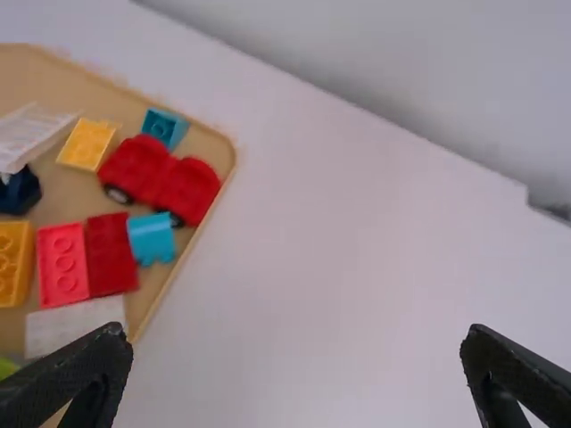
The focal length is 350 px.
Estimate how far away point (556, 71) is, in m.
0.343
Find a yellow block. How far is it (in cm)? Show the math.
Position in the image: (16, 234)
Endpoints: (16, 221), (16, 305)
Size in pixels = 305 - 221 = 84 px
Actual size ~ 6.4 cm
Distance from the camera = focal length * actual size / size in pixels = 350 * 6.4 / 84 = 26.7 cm
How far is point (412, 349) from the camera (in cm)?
31.1
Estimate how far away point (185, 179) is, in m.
0.303
